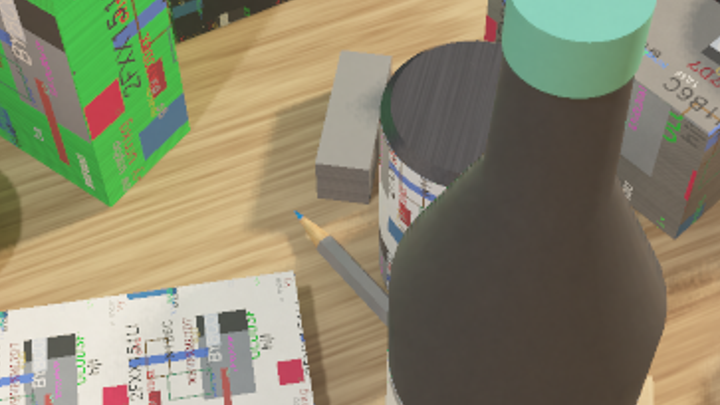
Tell me the distance between the camera and the bottle at (524, 310). Reply in plain English.
=> 316 millimeters from the camera.
What distance separates the block at (352, 128) from the camera? Reply in plain English.
=> Estimated at 591 millimeters.
nearer the camera? the spot at pixel (233, 308) or the spot at pixel (488, 280)
Reply in plain English.
=> I'd say the spot at pixel (488, 280).
Pick the farther one: the spot at pixel (401, 122) or the spot at pixel (187, 28). Reply in plain English.
=> Looks like the spot at pixel (187, 28).
Say the depth of the spot at pixel (306, 280). Reply in plain English.
=> Depth: 575 millimeters.
Estimate how far from the lens the spot at pixel (687, 223) is. Reply in plain English.
=> The spot at pixel (687, 223) sits about 583 millimeters away.
camera to the spot at pixel (123, 394) distance pls
Reply in plain English.
=> Approximately 515 millimeters.
Give me the direct distance from the spot at pixel (233, 308) to the spot at pixel (306, 280). Reply in plain English.
=> Close to 49 millimeters.
